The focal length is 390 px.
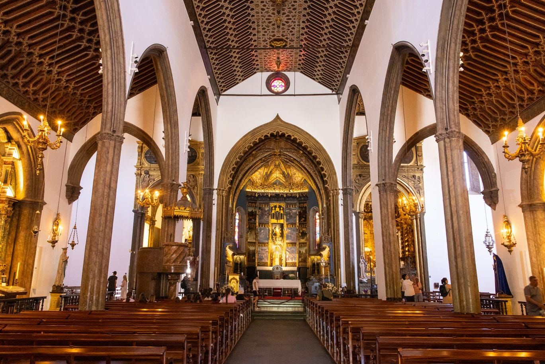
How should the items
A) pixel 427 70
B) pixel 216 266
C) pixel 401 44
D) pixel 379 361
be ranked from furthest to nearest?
pixel 216 266, pixel 401 44, pixel 427 70, pixel 379 361

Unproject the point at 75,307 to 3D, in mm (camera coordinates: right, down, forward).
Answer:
(-4456, 2840, 8888)

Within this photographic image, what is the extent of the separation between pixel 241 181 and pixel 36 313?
52.5 ft

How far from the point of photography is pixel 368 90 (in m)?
12.7

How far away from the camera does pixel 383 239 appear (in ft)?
36.6

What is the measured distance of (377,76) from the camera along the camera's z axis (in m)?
11.5

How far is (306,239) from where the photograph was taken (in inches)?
1013

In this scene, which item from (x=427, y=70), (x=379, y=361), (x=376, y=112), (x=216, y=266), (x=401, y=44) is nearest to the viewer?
(x=379, y=361)

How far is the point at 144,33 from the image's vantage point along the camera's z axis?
8.59 m

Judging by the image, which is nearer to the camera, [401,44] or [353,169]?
[401,44]

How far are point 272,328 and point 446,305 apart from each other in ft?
14.8

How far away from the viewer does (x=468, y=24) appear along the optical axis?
9166 mm

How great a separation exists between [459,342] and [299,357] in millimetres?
3691

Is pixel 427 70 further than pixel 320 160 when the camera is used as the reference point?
No

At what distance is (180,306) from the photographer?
23.4 feet

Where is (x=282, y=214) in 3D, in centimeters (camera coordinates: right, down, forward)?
(63, 214, 2627)

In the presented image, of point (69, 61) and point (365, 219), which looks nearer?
point (69, 61)

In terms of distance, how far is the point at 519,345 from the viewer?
339 cm

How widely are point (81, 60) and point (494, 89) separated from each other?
1104cm

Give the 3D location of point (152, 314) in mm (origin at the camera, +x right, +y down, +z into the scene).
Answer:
(-1673, 1849, 5490)

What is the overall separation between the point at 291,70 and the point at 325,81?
1796 millimetres

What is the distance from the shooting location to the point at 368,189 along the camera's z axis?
17.4m

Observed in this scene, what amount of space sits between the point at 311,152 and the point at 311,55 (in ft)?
13.4
